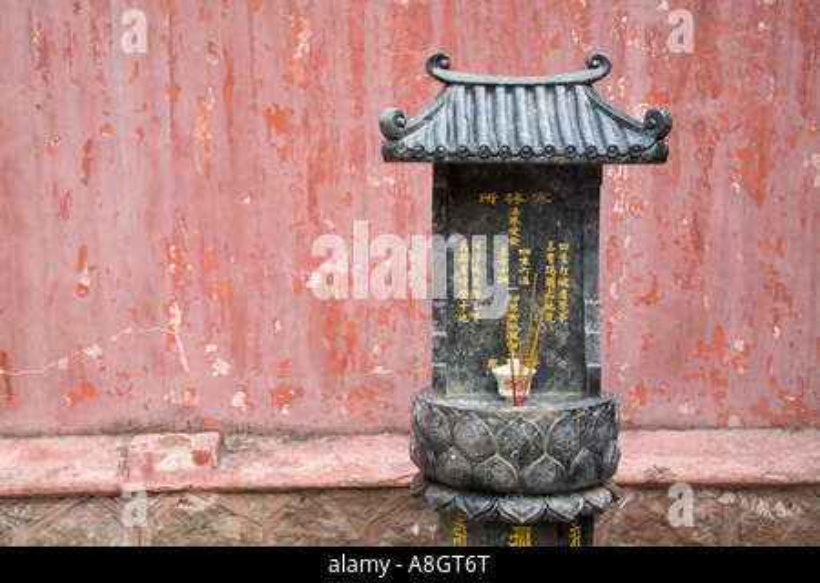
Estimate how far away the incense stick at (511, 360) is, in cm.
408.2
